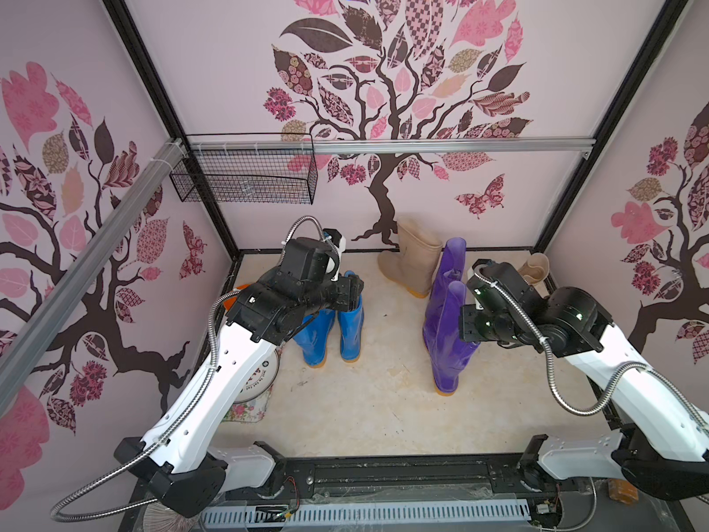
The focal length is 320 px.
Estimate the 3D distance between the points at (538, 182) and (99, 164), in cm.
120.3
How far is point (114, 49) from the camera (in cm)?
70.9
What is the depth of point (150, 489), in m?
0.357
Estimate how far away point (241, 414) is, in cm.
84.5
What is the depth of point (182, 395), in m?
0.399
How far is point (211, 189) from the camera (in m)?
1.058
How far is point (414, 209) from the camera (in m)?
1.157
